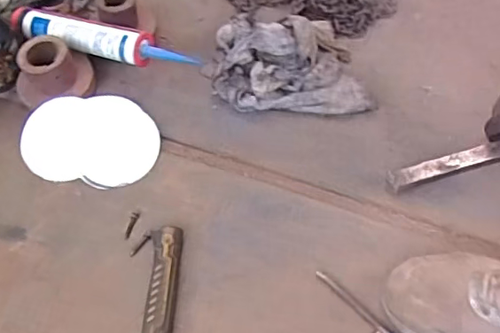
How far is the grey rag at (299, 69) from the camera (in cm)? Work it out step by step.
Edge pixels: (204, 72), (354, 76)
Actual size ~ 23.2 cm
Apparent size = sqrt((354 - 204)**2 + (76 - 72)**2) = 150 px
Focal length ~ 540 px
Distance = focal length * actual size / apparent size = 540 * 23.2 / 150 = 83.5 cm
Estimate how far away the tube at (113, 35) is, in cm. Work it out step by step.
Edge pixels: (10, 16), (199, 63)
Actual size ~ 30.6 cm
Apparent size = sqrt((199 - 10)**2 + (63 - 16)**2) = 195 px
Distance = focal length * actual size / apparent size = 540 * 30.6 / 195 = 84.7 cm
